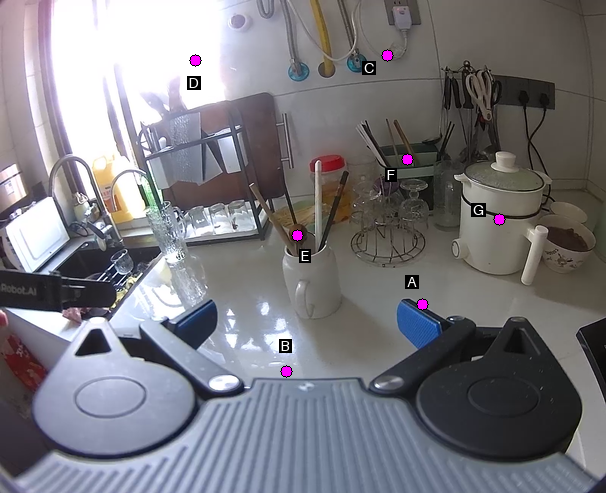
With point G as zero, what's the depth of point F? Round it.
0.28 meters
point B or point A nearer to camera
point B
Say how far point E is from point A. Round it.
0.25 meters
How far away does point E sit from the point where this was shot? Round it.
0.44 meters
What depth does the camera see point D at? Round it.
0.68 meters
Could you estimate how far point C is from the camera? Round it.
0.61 meters
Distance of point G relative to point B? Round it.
0.43 meters
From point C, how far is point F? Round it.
0.29 meters
